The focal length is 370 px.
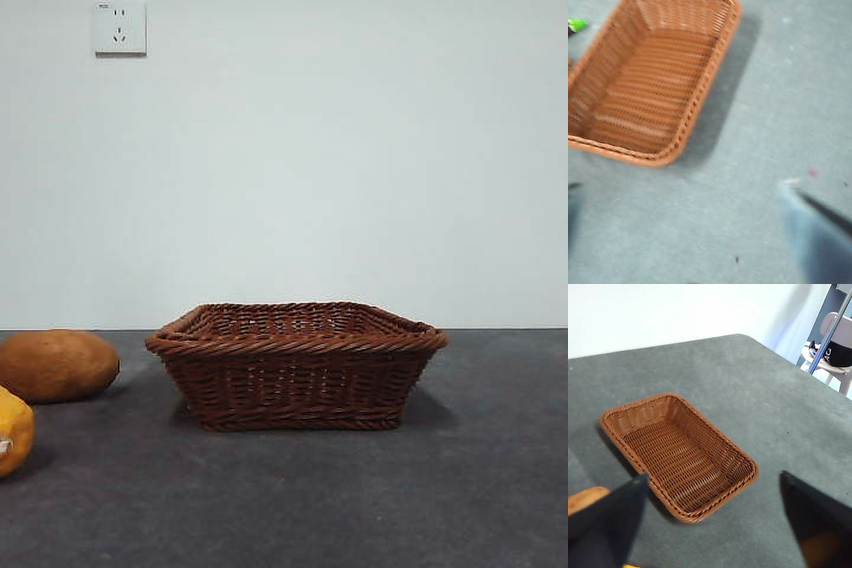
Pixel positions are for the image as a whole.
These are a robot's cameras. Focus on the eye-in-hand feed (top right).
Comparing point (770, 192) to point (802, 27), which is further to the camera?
point (802, 27)

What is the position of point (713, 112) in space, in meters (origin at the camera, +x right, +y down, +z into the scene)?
(0.004, -0.040, 0.501)

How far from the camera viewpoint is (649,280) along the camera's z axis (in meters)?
0.401

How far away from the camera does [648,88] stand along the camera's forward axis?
0.531m

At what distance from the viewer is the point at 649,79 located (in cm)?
54.1

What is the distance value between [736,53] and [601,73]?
20.2 centimetres

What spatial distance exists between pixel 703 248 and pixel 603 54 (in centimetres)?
30.5

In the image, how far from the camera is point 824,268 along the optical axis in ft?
0.345

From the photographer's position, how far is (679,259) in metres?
0.408

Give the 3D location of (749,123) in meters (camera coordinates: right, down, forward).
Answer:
(0.051, -0.024, 0.484)

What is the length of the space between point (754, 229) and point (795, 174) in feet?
0.266

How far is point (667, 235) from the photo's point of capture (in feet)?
1.386

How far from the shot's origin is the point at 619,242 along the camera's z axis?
1.396 feet

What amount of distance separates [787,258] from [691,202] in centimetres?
12.0

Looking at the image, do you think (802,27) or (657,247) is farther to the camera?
(802,27)

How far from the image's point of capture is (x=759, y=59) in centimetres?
54.1

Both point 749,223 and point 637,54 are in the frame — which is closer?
point 749,223
